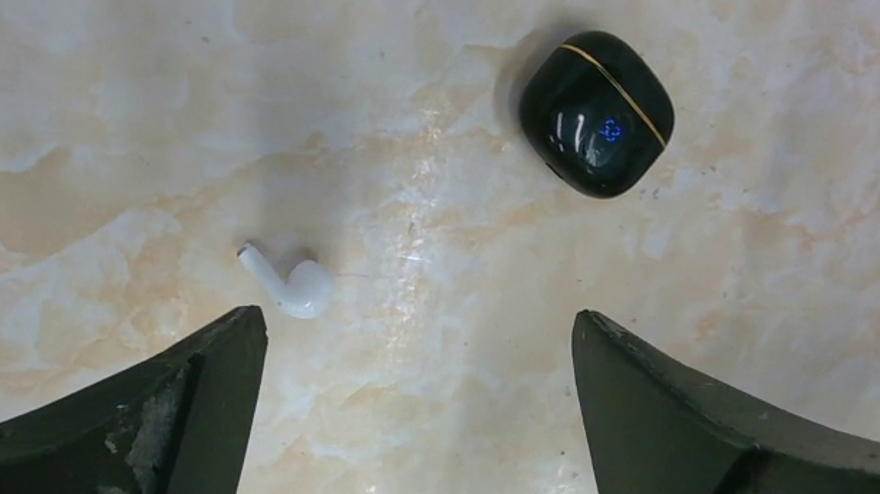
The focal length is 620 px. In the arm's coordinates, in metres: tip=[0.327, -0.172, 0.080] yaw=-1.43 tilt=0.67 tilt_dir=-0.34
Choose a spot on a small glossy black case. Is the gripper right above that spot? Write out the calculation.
Small glossy black case: pixel (595, 111)
Going straight down, the gripper lands at: (346, 253)
Offset right in the picture ≈ 0.075 m
Offset up in the picture ≈ 0.047 m
Picture right, in the arm's axes = (cos(yaw), sin(yaw)) = (cos(-1.43), sin(-1.43)) = (0.140, -0.990)
Picture up, in the arm's axes = (-sin(yaw), cos(yaw)) = (0.990, 0.140)
Move = offset right × picture right + offset up × picture up = 0.075 × (0.140, -0.990) + 0.047 × (0.990, 0.140) = (0.057, -0.068) m
New position = tip + move = (0.327, -0.172) + (0.057, -0.068) = (0.384, -0.240) m
Length of the move = √(0.057² + (-0.068)²) = 0.089 m
Lined up (within 0.02 m)? 0.089 ≥ 0.02, so no
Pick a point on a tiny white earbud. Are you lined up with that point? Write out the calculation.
Tiny white earbud: pixel (303, 293)
Going straight down, the gripper lands at: (346, 253)
Offset right in the picture ≈ -0.015 m
Offset up in the picture ≈ -0.012 m
Picture right, in the arm's axes = (cos(yaw), sin(yaw)) = (cos(-1.43), sin(-1.43)) = (0.140, -0.990)
Picture up, in the arm's axes = (-sin(yaw), cos(yaw)) = (0.990, 0.140)
Move = offset right × picture right + offset up × picture up = -0.015 × (0.140, -0.990) + (-0.012) × (0.990, 0.140) = (-0.014, 0.013) m
New position = tip + move = (0.327, -0.172) + (-0.014, 0.013) = (0.313, -0.159) m
Length of the move = √((-0.014)² + 0.013²) = 0.019 m
Lined up (within 0.02 m)? 0.019 < 0.02, so yes
